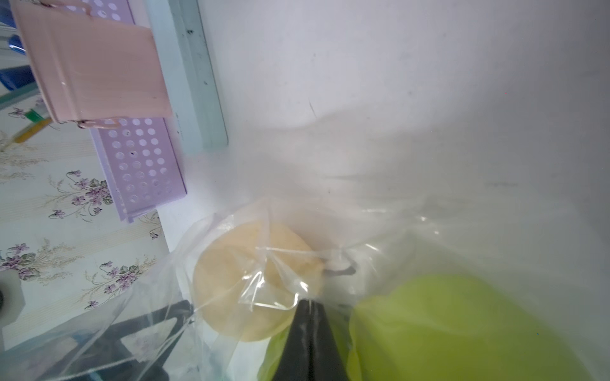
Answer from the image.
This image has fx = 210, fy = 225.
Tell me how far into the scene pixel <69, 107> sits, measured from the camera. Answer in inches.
7.8 inches

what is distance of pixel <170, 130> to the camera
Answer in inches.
13.4 inches

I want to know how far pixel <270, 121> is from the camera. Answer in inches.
5.9 inches

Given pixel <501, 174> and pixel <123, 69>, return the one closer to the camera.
pixel <501, 174>

